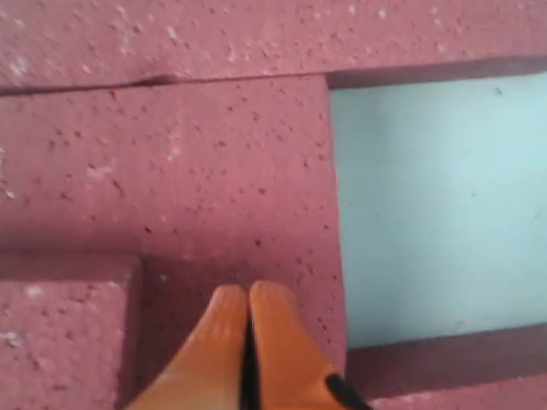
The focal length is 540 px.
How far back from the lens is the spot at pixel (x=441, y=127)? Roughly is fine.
About 25 centimetres.
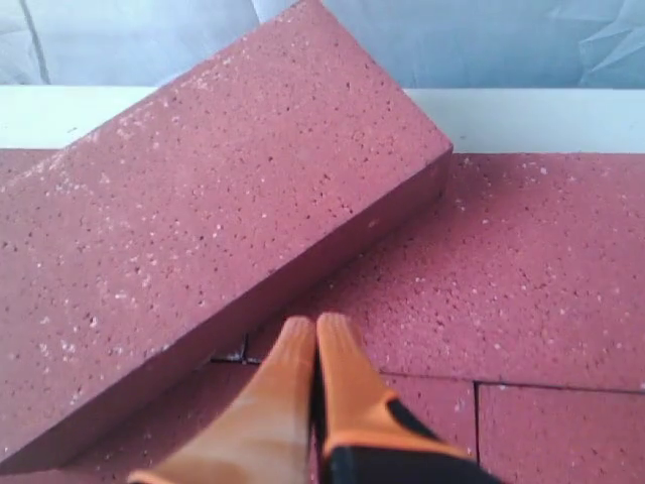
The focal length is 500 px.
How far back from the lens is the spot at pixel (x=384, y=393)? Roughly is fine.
About 8 centimetres.
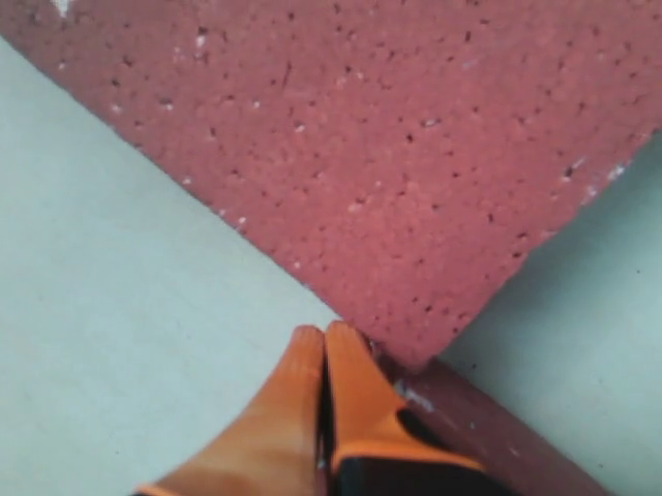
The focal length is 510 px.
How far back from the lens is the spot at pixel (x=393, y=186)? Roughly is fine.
About 10 centimetres.
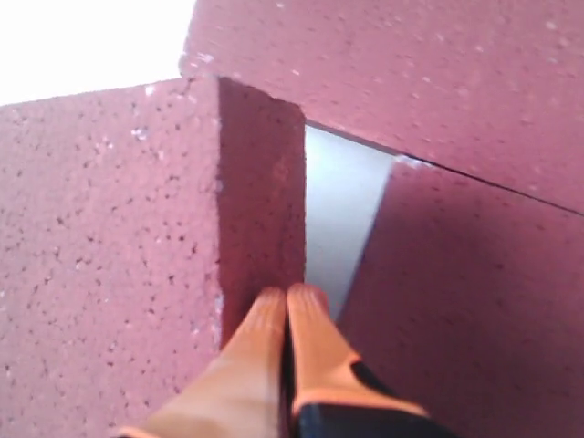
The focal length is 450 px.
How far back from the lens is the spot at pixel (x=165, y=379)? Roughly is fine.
About 11 centimetres.
